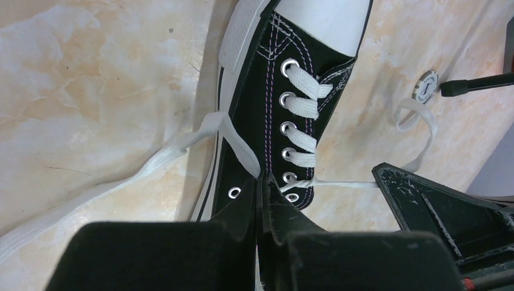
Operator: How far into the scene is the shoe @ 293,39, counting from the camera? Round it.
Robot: Approximately 13 centimetres.
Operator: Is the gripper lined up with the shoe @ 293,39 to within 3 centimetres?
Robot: No.
